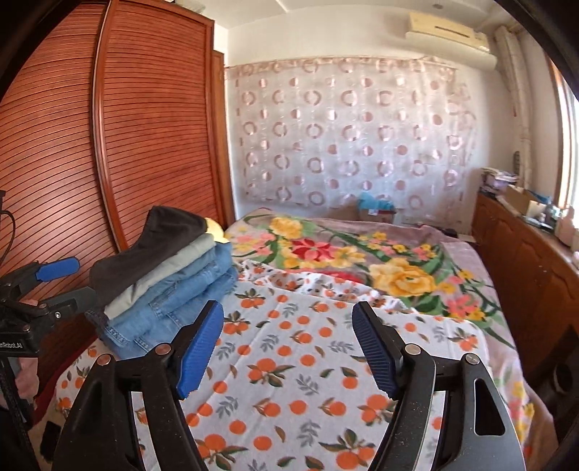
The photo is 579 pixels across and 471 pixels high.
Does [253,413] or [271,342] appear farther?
[271,342]

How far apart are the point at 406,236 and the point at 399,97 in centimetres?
120.9

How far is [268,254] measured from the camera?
1040mm

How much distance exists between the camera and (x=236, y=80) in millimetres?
1730

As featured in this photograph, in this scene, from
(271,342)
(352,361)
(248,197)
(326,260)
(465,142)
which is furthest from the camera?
(248,197)

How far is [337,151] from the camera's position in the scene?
179.2 cm

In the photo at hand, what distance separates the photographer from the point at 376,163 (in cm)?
172.9

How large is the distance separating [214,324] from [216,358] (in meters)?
0.252

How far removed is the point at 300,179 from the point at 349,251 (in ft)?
3.772

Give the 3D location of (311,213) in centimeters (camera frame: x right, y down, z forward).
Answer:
(22.0, -31.6, 212.6)

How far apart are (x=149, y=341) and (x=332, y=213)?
6.370 feet

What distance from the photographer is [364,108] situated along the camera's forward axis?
153.3cm

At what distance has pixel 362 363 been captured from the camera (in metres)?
0.295

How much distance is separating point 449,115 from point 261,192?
1.934 m

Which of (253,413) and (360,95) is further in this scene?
(360,95)

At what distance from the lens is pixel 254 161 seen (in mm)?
2068

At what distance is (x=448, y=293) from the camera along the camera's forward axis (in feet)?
2.442

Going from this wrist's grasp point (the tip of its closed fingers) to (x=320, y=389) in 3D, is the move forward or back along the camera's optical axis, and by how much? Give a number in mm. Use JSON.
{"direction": "forward", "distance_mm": 136}

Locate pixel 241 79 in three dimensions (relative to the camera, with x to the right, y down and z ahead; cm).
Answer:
(-45.0, -161.3, 170.9)

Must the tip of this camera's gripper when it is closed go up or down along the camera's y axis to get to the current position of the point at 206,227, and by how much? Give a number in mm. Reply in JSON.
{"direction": "up", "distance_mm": 71}

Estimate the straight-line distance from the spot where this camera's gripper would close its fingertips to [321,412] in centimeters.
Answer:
21.0

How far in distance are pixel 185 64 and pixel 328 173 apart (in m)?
1.460

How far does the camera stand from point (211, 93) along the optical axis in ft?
3.257

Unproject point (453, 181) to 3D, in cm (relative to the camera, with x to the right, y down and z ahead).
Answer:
(143.2, -56.4, 150.7)

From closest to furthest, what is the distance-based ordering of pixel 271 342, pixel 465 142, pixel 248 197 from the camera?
pixel 271 342, pixel 465 142, pixel 248 197

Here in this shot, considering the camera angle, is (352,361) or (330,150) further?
(330,150)

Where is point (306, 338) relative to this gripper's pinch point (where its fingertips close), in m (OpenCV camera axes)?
(0.029, 0.113, 0.218)
